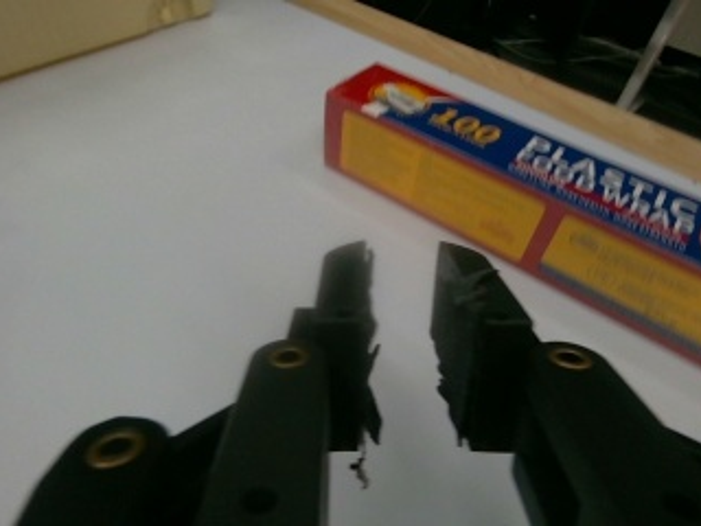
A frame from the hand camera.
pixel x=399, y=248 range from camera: 26.6 centimeters.
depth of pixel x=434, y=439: 19.6 centimeters.
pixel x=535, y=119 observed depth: 36.3 centimeters.
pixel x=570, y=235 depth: 22.6 centimeters.
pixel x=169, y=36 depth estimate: 41.6 centimeters.
